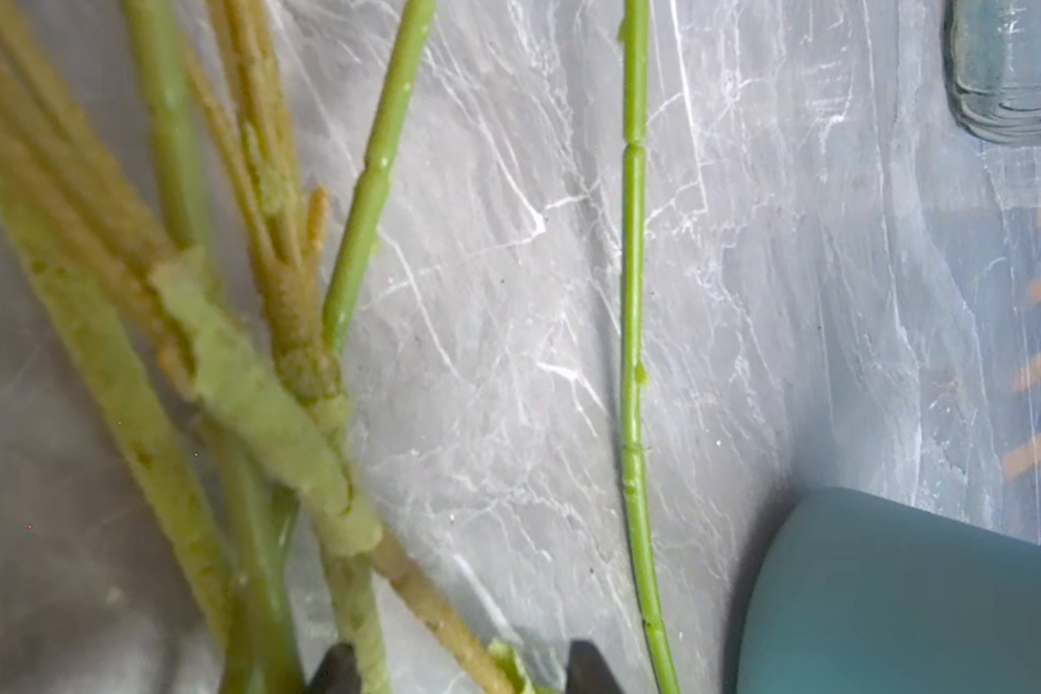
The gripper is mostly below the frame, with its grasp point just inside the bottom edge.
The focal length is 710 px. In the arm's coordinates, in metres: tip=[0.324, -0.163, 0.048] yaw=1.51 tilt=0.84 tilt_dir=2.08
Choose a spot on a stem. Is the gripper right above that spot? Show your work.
Stem: at (373, 189)
Where the gripper would land: (316, 594)
Error right in the image: about 0.009 m
Error up in the image: about 0.064 m
Image right, in the arm's axes = (cos(yaw), sin(yaw)) = (cos(1.51), sin(1.51)) = (0.061, 0.998)
Image up, in the arm's axes = (-sin(yaw), cos(yaw)) = (-0.998, 0.061)
Move = error right * image right + error up * image up = 0.009 * (0.061, 0.998) + 0.064 * (-0.998, 0.061) = (-0.063, 0.013) m
Goal = tip + move = (0.324, -0.163) + (-0.063, 0.013) = (0.261, -0.150) m
Length of the move = sqrt((-0.063)^2 + 0.013^2) = 0.064 m
Lined up (within 0.02 m)? 0.064 >= 0.02, so no
